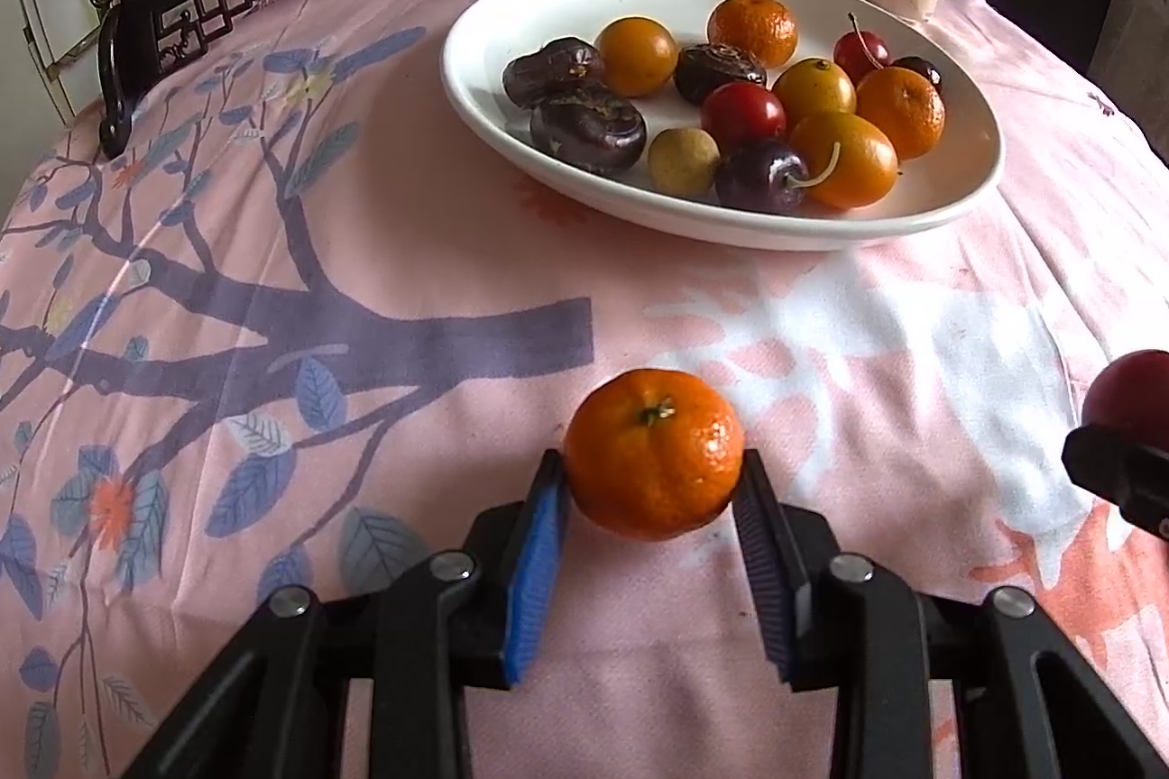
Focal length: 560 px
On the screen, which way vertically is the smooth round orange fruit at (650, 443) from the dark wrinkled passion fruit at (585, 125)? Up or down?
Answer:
down
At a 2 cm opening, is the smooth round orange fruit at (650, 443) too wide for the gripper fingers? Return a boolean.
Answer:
true
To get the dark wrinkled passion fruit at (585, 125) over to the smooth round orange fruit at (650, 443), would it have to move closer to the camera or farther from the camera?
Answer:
closer
